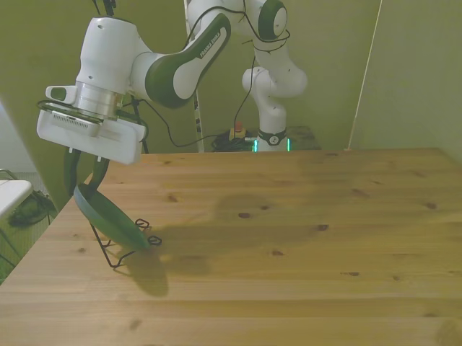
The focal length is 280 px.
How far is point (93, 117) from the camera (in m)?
0.52
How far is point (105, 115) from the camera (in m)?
0.52
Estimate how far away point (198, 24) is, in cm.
61.0
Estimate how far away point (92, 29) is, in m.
0.48
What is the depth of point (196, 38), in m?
0.56
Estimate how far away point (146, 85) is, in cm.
52.7
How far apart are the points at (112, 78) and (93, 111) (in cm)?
6.7
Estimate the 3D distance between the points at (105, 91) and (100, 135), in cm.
8.3
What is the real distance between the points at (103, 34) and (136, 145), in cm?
19.3
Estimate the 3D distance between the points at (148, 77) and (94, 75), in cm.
8.9
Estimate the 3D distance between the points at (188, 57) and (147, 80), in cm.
8.7
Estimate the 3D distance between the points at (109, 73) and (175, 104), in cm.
12.4
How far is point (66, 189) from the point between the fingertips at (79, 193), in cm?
2.3
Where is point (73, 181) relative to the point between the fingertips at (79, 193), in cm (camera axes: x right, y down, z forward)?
-1.3, -2.5, 0.5
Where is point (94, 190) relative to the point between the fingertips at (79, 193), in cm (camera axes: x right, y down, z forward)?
3.4, -0.6, -0.4
